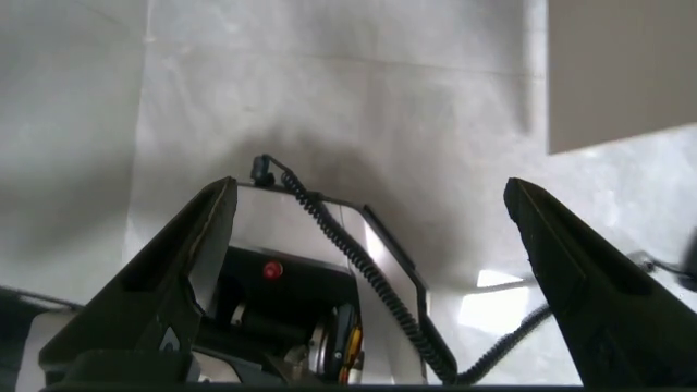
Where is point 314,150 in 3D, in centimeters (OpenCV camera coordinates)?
(-7.1, -9.4, 78.2)

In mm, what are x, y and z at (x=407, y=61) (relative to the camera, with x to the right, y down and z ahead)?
(126, -274, 738)

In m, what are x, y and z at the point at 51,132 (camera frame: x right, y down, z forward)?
(-0.562, -0.117, 0.676)

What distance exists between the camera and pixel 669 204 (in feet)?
2.141

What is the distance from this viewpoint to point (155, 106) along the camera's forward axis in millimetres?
869

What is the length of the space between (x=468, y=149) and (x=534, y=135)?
0.122 metres

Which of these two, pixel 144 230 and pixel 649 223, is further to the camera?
pixel 144 230

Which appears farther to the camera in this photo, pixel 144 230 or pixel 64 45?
pixel 144 230

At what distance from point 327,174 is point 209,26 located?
0.451m

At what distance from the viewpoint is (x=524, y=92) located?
687 mm

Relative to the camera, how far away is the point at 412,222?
74.5cm

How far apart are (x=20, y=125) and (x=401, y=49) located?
2.359 feet

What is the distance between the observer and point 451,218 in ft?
2.385

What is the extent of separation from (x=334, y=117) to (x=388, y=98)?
0.119 meters

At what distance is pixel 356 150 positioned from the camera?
2.491 feet

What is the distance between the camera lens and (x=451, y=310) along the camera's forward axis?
0.744m

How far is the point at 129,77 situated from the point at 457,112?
28.38 inches

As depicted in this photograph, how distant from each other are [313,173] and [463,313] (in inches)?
17.01

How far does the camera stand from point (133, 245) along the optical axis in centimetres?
91.0

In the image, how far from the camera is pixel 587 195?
675 millimetres

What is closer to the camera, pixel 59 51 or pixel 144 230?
pixel 59 51
